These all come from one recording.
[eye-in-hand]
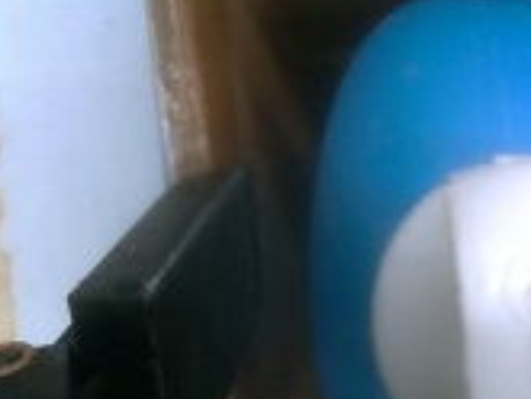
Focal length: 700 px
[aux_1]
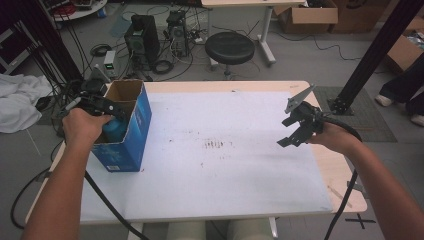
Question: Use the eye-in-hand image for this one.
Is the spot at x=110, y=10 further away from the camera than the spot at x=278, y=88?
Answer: Yep

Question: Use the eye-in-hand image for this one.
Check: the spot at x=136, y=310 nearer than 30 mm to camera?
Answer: Nope

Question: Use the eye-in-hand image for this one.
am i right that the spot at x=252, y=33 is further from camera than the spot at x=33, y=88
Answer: Nope

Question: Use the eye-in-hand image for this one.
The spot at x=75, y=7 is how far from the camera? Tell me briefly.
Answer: Depth: 295 mm.

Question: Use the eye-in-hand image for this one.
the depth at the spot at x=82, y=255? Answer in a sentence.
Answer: I'd estimate 293 mm.

